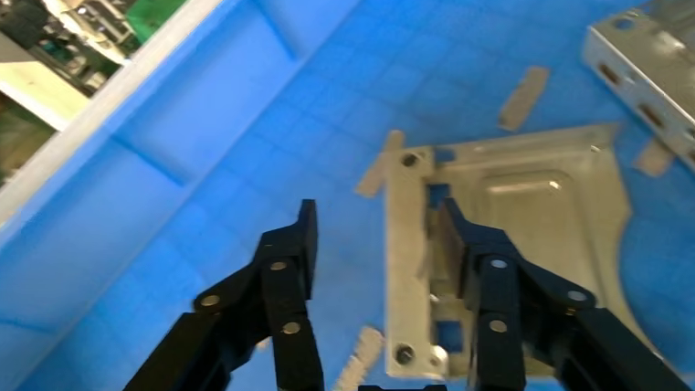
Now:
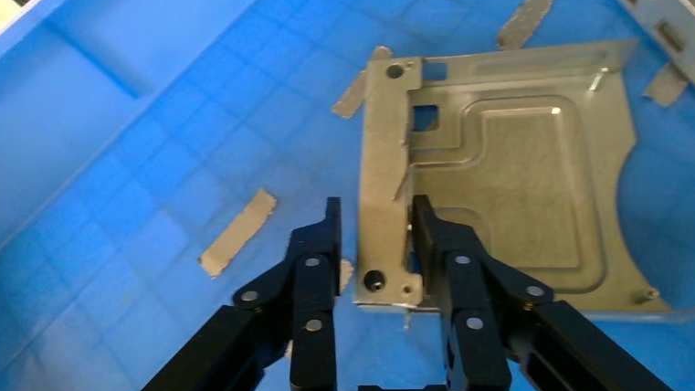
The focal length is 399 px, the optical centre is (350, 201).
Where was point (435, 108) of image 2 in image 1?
[447, 186]
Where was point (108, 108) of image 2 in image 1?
[158, 198]
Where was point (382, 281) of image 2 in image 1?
[411, 354]
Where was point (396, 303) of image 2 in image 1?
[425, 373]
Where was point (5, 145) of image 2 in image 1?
[77, 241]
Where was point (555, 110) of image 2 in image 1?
[554, 184]
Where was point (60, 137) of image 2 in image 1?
[119, 228]
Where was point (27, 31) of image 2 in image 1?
[98, 144]
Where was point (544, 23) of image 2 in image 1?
[539, 103]
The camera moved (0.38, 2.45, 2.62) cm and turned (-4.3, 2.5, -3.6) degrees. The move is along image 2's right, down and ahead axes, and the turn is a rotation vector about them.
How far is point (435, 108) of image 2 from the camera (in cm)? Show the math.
In image 1: (447, 186)
Lens distortion: small
Corrected for the turn = (447, 186) rotated by (4.3, -2.5, 3.6) degrees = (431, 162)
Disparity in y = 162 − 108 = 54 px
Pixels from centre = 162 − 201 = -39 px
Depth = (focal length × move down − pixels from centre × move ahead) / disparity = (399 × 2.45 − (-39) × 2.62) / 54 = (977.55 − (-102.18)) / 54 = 1079.73 / 54 = 20.0 cm
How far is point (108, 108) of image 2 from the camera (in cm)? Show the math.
In image 1: (158, 198)
Lens distortion: small
Corrected for the turn = (158, 198) rotated by (4.3, -2.5, 3.6) degrees = (137, 155)
Disparity in y = 155 − 108 = 47 px
Pixels from centre = 155 − 201 = -46 px
Depth = (focal length × move down − pixels from centre × move ahead) / disparity = (399 × 2.45 − (-46) × 2.62) / 47 = (977.55 − (-120.52)) / 47 = 1098.07 / 47 = 23.4 cm
